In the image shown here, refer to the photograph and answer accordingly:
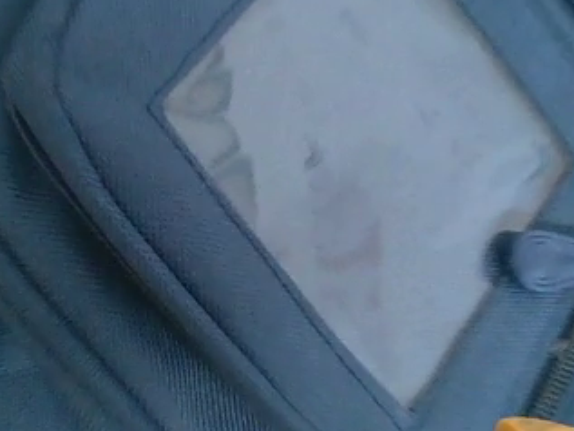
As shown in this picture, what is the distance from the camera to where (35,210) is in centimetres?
11.4

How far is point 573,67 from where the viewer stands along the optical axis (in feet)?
0.624

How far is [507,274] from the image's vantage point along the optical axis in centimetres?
16.9

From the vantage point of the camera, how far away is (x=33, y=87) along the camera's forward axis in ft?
0.371

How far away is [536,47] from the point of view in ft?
0.608

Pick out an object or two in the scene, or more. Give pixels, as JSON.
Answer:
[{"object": "clear window pocket", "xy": [368, 185]}]

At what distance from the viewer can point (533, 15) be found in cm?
18.6
